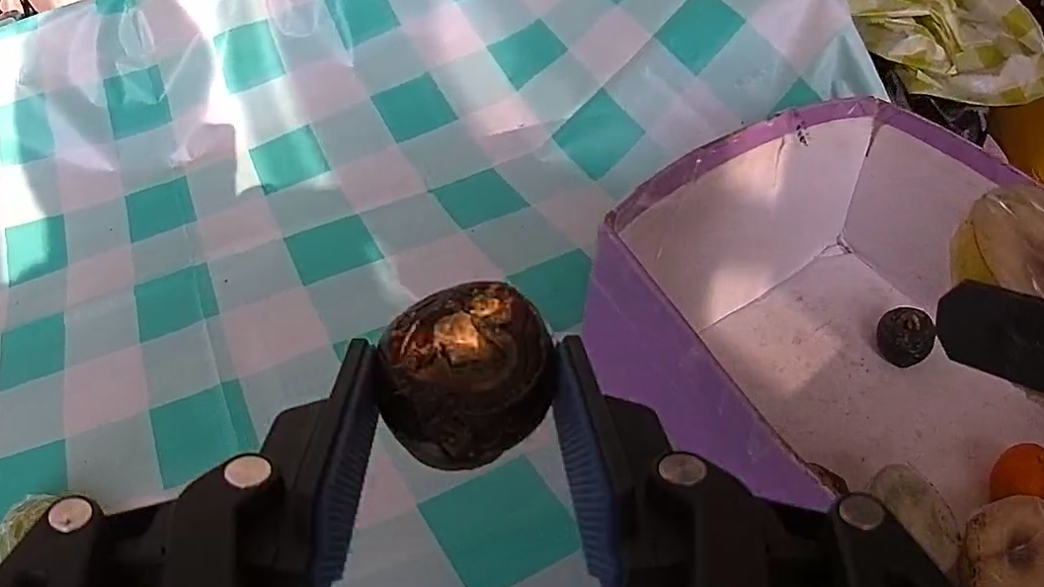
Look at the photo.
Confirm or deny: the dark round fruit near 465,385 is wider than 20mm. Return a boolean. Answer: true
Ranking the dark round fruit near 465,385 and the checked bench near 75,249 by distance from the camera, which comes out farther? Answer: the checked bench
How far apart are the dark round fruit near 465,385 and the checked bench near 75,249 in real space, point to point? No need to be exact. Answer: 424mm
